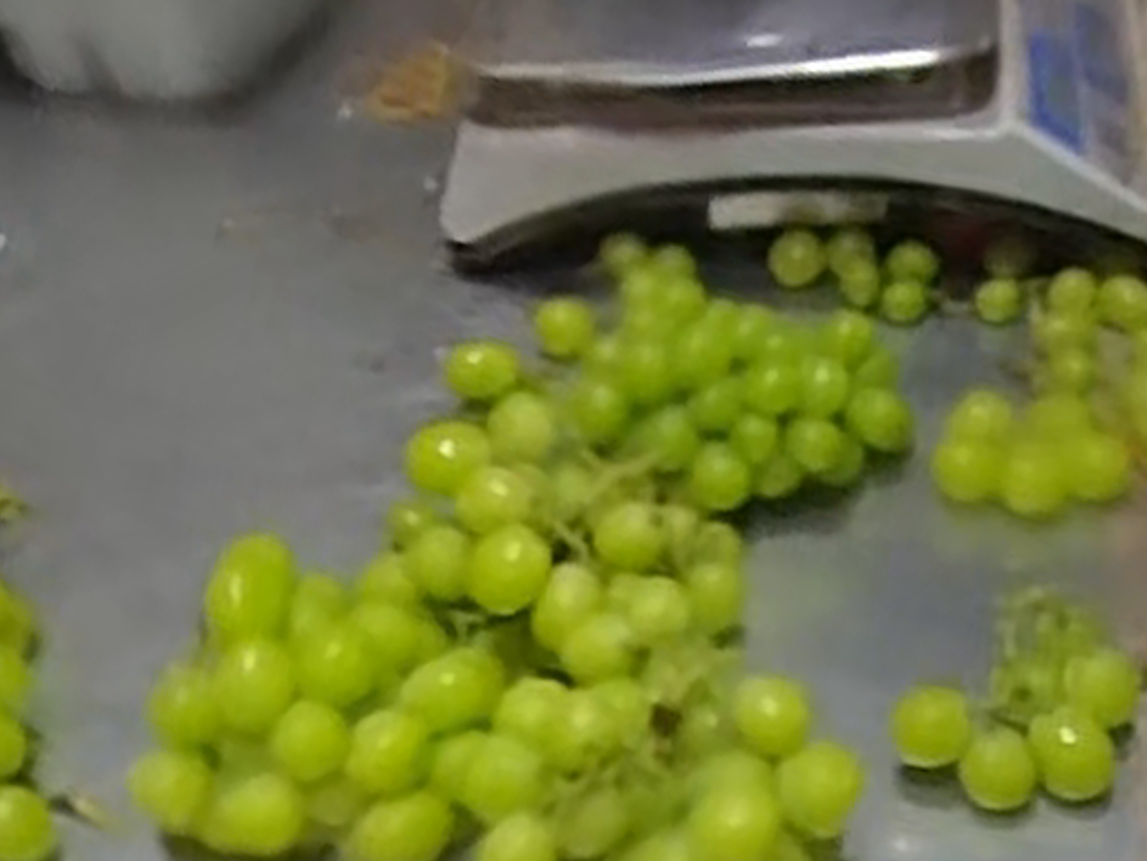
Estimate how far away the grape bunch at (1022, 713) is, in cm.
58.8
